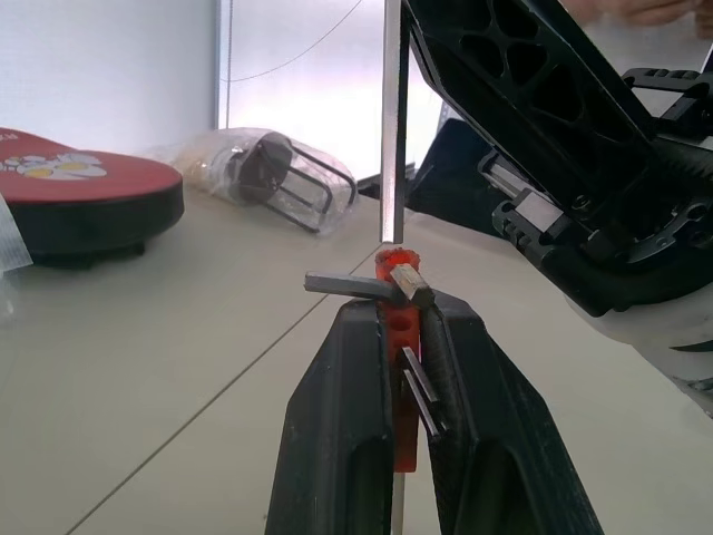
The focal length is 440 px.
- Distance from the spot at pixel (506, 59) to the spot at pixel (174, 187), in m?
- approx. 0.473 m
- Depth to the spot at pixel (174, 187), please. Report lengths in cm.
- approx. 48.9 cm
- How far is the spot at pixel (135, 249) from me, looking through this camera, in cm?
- approx. 47.1 cm
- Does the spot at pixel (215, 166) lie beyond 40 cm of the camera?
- yep
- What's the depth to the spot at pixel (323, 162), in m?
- approx. 0.647 m
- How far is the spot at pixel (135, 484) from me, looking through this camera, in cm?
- approx. 23.2 cm
